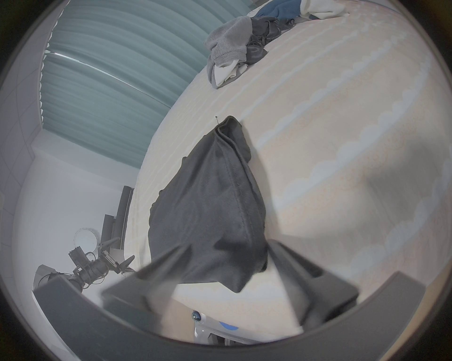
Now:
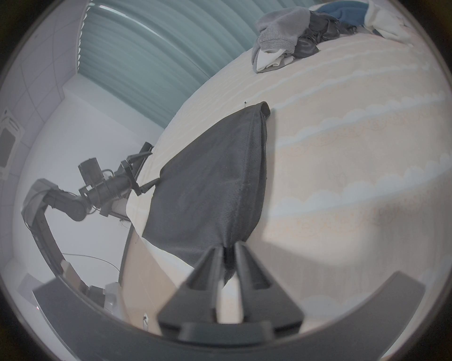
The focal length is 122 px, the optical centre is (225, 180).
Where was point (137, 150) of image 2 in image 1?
[118, 196]
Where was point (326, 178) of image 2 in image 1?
[318, 152]
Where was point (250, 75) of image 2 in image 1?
[211, 92]
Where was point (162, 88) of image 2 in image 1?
[127, 128]
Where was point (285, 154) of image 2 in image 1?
[273, 146]
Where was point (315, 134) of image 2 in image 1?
[292, 121]
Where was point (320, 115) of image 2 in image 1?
[290, 104]
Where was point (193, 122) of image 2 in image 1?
[169, 151]
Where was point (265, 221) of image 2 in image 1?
[282, 211]
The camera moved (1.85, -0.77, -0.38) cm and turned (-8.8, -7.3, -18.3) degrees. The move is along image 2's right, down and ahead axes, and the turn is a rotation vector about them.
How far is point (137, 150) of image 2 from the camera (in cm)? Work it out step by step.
In image 1: (118, 196)
Lens distortion: too large to triangulate
Depth by eye ~ 217.3 cm
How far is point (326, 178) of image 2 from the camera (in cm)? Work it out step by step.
In image 1: (318, 152)
Lens distortion: too large to triangulate
Depth by eye ~ 8.2 cm
